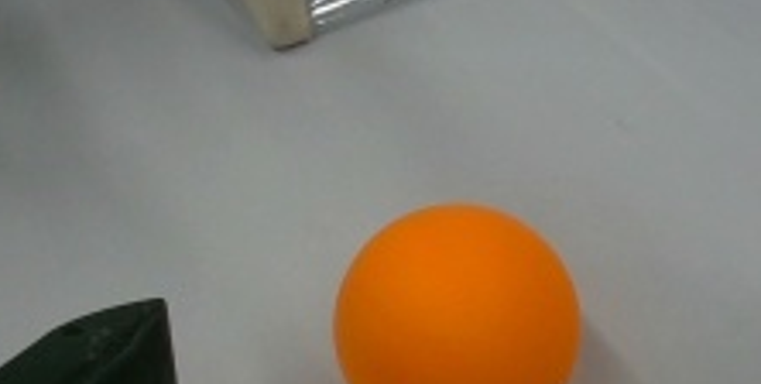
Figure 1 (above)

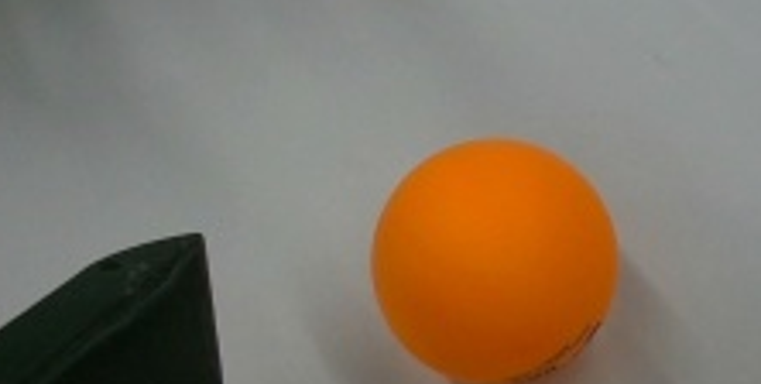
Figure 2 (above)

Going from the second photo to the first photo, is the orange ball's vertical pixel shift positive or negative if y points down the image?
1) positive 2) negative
1)
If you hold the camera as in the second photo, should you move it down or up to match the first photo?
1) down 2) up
2)
